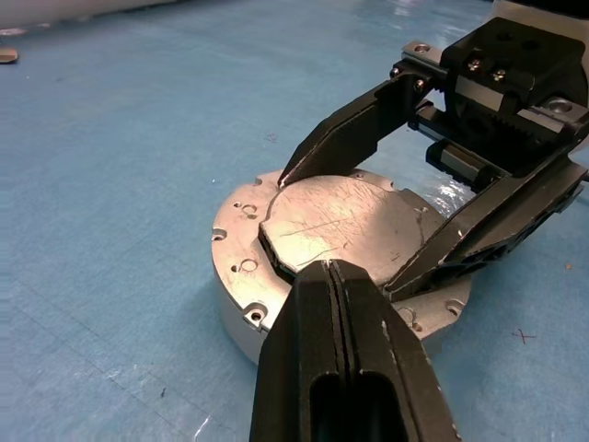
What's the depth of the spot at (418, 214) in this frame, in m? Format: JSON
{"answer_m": 0.140}
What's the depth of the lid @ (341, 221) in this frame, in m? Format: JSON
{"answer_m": 0.131}
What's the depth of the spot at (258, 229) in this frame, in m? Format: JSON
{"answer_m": 0.132}
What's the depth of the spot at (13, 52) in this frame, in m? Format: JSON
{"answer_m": 0.335}
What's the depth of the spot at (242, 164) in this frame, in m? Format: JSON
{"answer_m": 0.234}
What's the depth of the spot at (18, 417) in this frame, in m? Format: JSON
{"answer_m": 0.114}
